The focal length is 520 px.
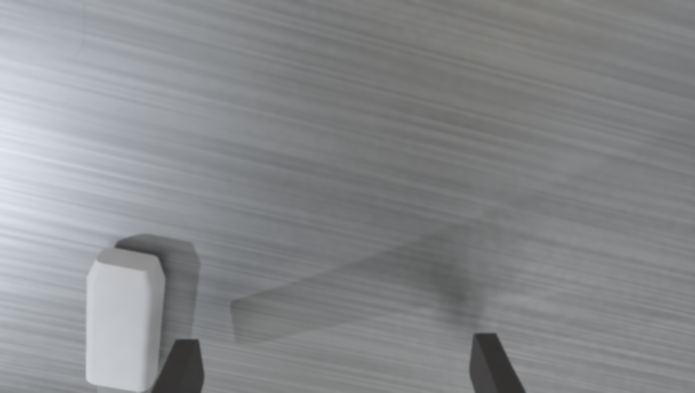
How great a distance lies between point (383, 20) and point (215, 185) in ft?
0.183

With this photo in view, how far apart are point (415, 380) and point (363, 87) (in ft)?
0.294

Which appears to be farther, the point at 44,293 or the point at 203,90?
the point at 44,293

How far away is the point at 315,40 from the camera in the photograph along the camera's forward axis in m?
0.113

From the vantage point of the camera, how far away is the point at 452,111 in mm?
119

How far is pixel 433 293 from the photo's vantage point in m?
0.141

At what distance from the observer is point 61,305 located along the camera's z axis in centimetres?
14.4

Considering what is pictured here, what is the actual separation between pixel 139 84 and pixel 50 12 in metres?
0.022

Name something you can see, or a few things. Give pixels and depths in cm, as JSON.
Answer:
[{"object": "USB stick", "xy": [124, 321], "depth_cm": 13.5}]

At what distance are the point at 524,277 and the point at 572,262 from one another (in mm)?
13

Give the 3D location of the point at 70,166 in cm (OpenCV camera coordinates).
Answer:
(-6.7, -0.7, 12.6)

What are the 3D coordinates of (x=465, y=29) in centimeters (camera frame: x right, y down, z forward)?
(2.5, -3.6, 11.1)

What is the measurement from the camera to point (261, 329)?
14.7 cm

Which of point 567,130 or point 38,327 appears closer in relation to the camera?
point 567,130

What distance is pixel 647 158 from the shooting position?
0.406ft

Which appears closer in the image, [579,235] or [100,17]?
[100,17]

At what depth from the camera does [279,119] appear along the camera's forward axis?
0.120 meters

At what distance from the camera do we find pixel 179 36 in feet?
0.369
